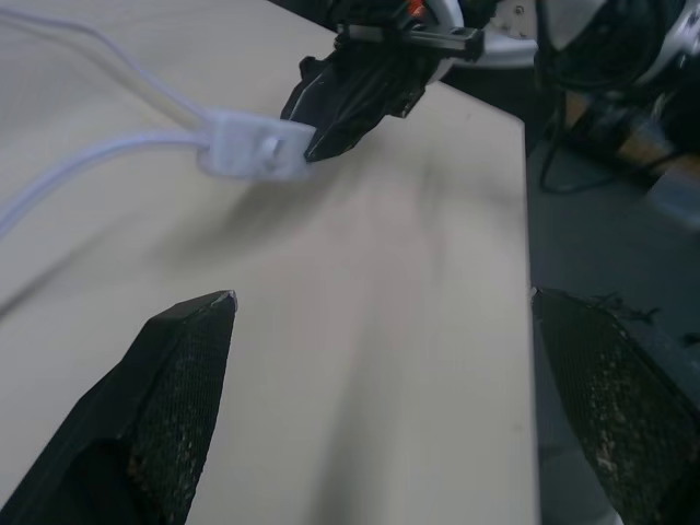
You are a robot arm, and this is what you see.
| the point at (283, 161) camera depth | 7.7 in |
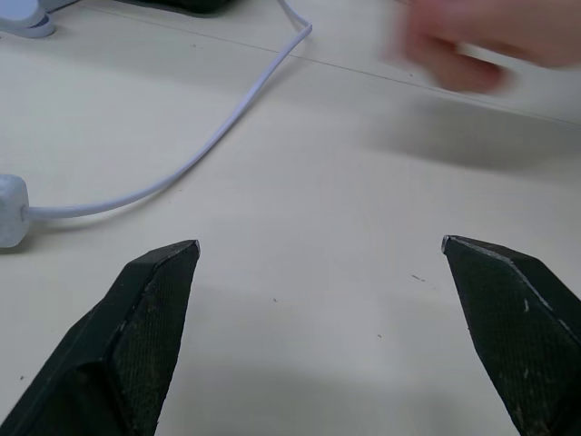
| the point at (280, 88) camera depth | 10.2 in |
